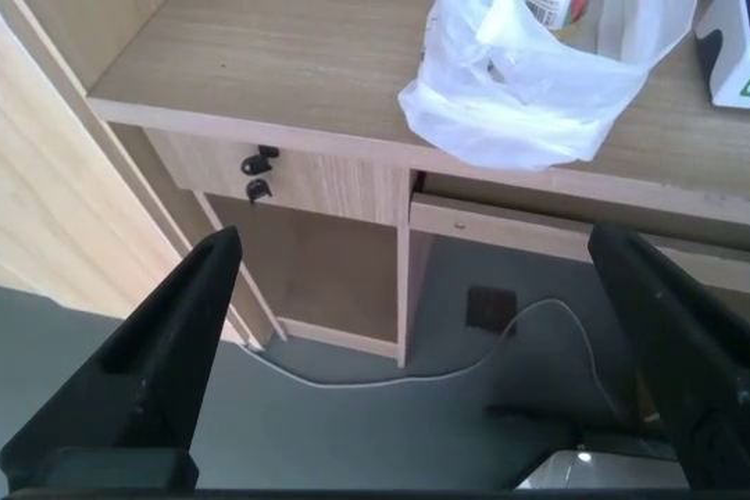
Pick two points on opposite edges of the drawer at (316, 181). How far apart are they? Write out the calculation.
True span: about 28.7 cm
Edges: (160, 156), (407, 197)
Span in pixels = sqrt((407 - 160)^2 + (197 - 156)^2) = 250 px
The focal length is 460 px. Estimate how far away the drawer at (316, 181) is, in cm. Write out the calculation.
Distance from the camera = focal length * true span / span in pixels = 460 * 28.7 / 250 = 52.8 cm
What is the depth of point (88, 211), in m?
0.62
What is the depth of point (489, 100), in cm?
32.6
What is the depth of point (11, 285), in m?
1.19
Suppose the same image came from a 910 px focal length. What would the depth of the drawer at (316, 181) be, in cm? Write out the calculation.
Distance from the camera = focal length * true span / span in pixels = 910 * 28.7 / 250 = 104.5 cm
